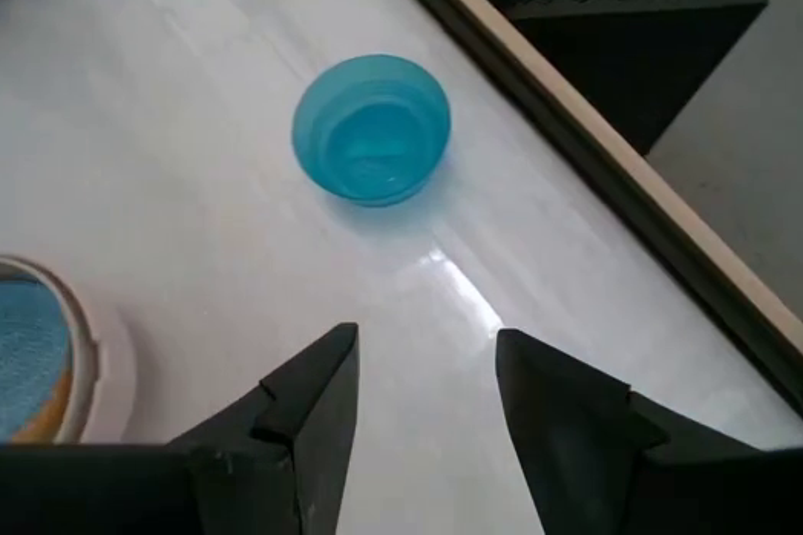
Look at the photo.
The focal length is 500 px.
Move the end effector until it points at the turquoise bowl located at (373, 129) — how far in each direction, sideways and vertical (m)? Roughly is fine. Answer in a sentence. The alignment correction needed for the turquoise bowl located at (373, 129) in the gripper frame is 0.02 metres left and 0.01 metres up.
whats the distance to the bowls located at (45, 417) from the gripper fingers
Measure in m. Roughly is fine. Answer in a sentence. The gap between the jaw tips and the bowls located at (45, 417) is about 0.29 metres.
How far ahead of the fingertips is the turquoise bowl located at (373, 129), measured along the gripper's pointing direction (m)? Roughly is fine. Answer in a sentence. The gripper's remaining advance to be level with the turquoise bowl located at (373, 129) is 0.33 metres.
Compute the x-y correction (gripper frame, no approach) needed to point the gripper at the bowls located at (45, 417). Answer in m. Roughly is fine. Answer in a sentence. The in-plane displacement from the gripper axis to the bowls located at (45, 417) amounts to 0.21 metres left and 0.13 metres down.
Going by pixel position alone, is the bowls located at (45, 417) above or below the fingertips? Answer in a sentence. In the image, the bowls located at (45, 417) is below the fingertips.
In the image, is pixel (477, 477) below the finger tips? Yes.
